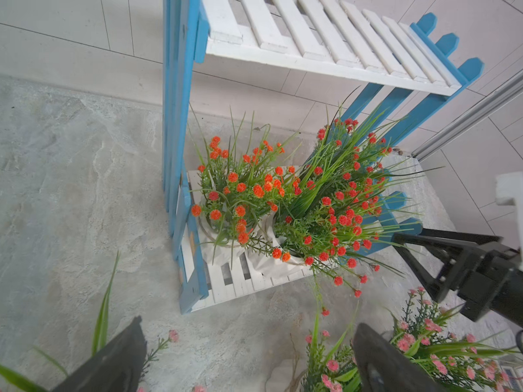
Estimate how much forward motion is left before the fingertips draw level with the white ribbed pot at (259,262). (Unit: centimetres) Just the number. 18.3
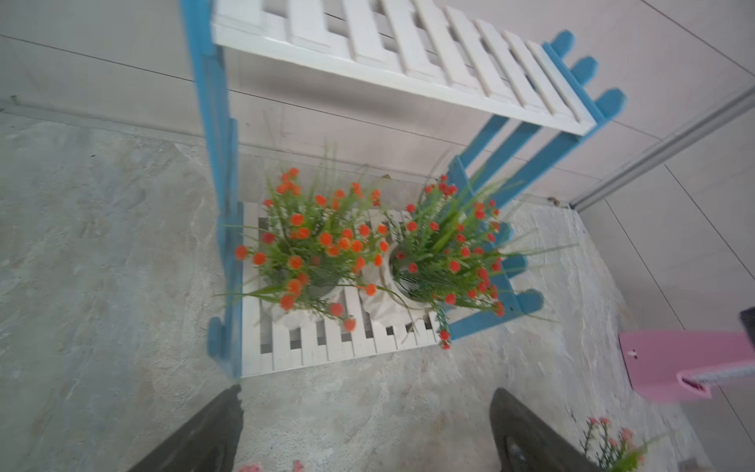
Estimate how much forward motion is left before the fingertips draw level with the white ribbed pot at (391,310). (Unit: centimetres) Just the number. 18.9
